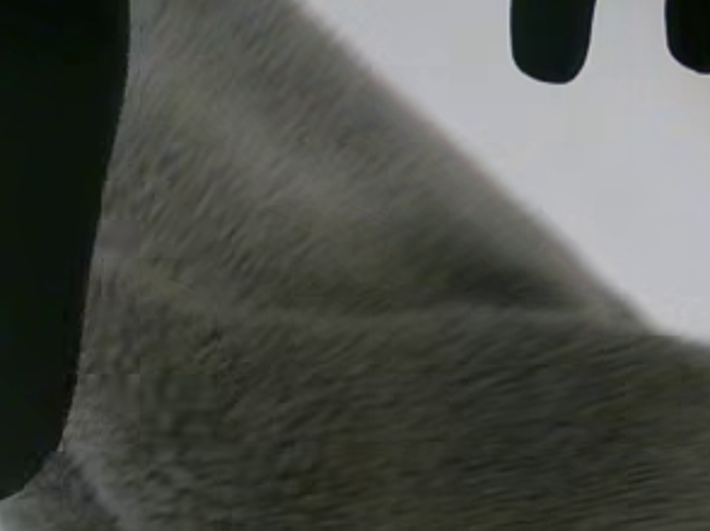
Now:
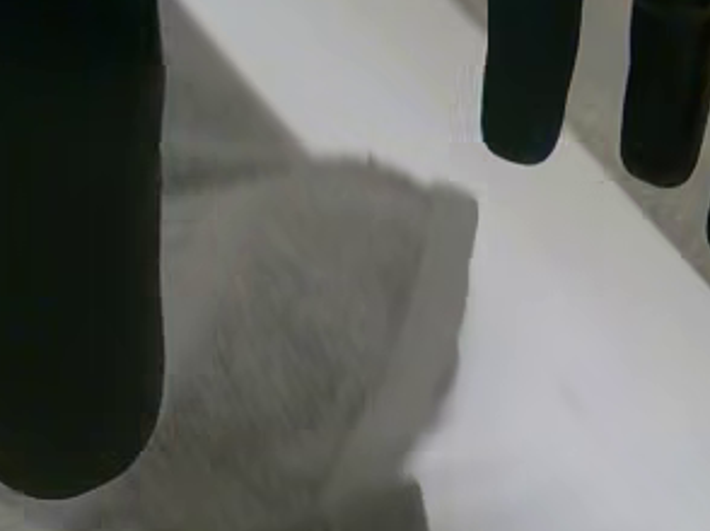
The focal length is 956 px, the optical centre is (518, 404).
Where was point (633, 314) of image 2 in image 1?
out of view
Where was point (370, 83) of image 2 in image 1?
[653, 61]
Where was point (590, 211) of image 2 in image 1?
out of view
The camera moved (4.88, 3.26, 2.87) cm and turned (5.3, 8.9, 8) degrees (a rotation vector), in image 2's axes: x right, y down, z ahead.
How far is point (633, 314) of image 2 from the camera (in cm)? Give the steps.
Same point in image 1: out of view, so can't triangulate
Depth by eye ≈ 51.2 cm
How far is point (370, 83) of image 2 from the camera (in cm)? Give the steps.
Same point in image 1: (653, 61)
Lens distortion: small
With the camera's turn undone = (653, 61) rotated by (-5.3, -8.9, -8) degrees = (461, 155)
Parallax in x = 461 - 370 = 91 px
Pixels from centre = 461 - 518 = -57 px
Depth = (focal length × move right - pixels from centre × move ahead) / parallax = (956 × 4.88 - (-57) × 2.87) / 91 = (4665.28 - (-163.59)) / 91 = 4828.87 / 91 = 53.1 cm
